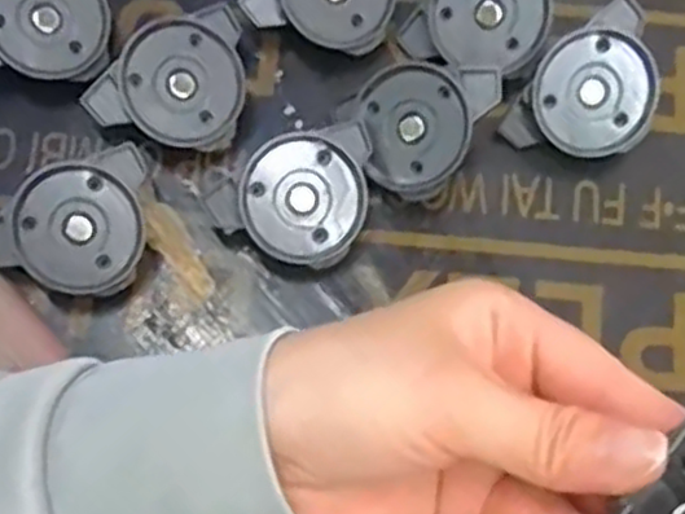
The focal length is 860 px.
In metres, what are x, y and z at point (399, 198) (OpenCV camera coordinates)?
(0.020, -0.020, 0.315)

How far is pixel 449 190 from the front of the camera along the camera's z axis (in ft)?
1.046

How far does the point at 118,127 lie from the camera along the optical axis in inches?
12.29

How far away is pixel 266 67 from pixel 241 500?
0.598 feet

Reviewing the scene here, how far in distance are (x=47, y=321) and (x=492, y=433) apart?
175 mm

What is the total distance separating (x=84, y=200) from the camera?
0.963ft

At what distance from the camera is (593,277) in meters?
0.311

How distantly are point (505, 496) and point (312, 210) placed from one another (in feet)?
0.396

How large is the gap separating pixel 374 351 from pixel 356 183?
99 mm

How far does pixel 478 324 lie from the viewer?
22.3 cm

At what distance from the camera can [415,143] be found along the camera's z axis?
31.0 centimetres

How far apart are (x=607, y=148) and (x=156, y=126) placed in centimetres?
16.0

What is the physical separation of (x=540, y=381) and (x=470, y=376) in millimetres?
26

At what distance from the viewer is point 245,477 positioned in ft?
0.668

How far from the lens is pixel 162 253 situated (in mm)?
313

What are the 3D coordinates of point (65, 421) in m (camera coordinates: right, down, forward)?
(-0.075, 0.045, 0.231)

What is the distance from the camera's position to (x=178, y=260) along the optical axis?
31.1cm

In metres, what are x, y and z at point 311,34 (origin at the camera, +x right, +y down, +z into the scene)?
(-0.011, -0.079, 0.326)
